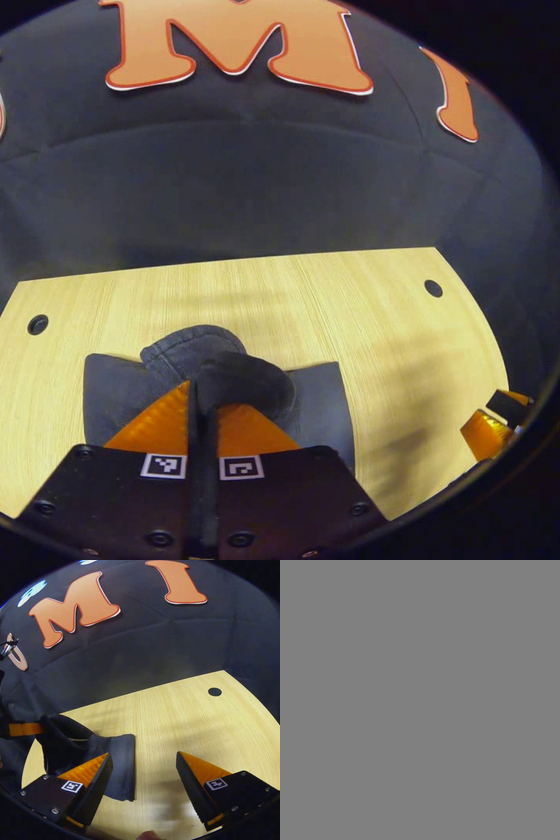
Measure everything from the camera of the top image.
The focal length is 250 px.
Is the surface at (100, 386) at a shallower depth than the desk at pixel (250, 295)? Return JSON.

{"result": true}

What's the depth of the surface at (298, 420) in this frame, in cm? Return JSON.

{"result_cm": 27.6}

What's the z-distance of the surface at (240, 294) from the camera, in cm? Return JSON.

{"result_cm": 43.6}

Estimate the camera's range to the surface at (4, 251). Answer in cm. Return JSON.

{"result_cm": 28.1}

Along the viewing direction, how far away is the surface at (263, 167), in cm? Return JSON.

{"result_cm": 36.7}

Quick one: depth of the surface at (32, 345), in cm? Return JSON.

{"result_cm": 26.6}

